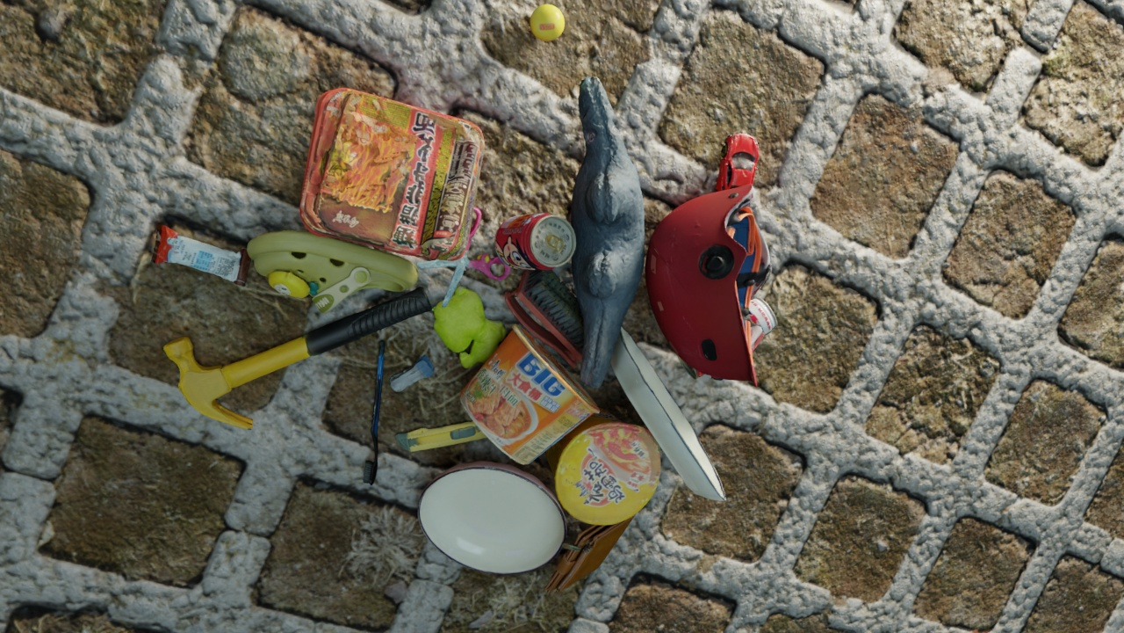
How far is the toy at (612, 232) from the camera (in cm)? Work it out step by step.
Edges: (598, 79), (596, 388)
Physical size across the view ≈ 37.0 cm
Size in pixels = √((598 - 596)² + (388 - 79)²) = 309 px
Focal length ≈ 810 px
Distance = focal length · physical size / size in pixels = 810 · 37.0 / 309 = 97.0 cm
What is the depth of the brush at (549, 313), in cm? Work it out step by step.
Edges: (506, 291), (579, 364)
Physical size across the view ≈ 13.0 cm
Size in pixels = √((579 - 506)² + (364 - 291)²) = 103 px
Distance = focal length · physical size / size in pixels = 810 · 13.0 / 103 = 102.2 cm
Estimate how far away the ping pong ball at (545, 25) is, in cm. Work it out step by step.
Edges: (546, 4), (546, 41)
Physical size across the view ≈ 4.4 cm
Size in pixels = 41 - 4 = 37 px
Distance = focal length · physical size / size in pixels = 810 · 4.4 / 37 = 96.3 cm
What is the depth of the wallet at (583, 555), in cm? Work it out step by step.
Edges: (550, 578), (630, 521)
Physical size across the view ≈ 12.9 cm
Size in pixels = √((630 - 550)² + (578 - 521)²) = 98 px
Distance = focal length · physical size / size in pixels = 810 · 12.9 / 98 = 106.6 cm
